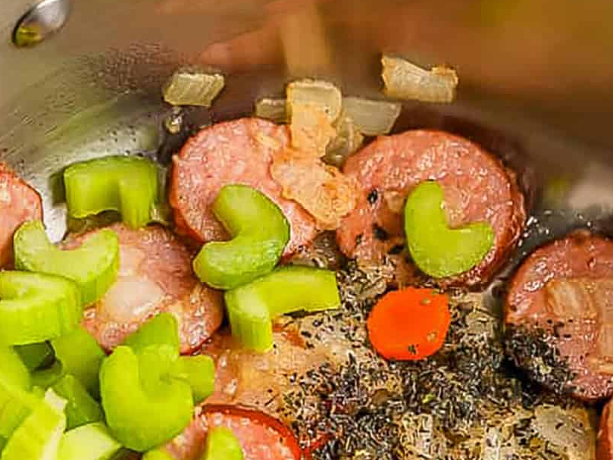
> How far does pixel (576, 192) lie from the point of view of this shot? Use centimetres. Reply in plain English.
61.8 cm or so.
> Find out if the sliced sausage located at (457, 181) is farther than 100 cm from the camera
nope
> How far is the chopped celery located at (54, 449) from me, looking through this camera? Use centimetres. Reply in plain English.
It's 54.6 cm away.
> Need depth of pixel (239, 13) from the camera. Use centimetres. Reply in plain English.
Roughly 59.2 cm from the viewpoint.
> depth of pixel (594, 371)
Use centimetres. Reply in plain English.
Pixel (594, 371) sits about 59.2 cm away.
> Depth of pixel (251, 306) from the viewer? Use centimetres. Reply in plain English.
I'd say 58.3 cm.
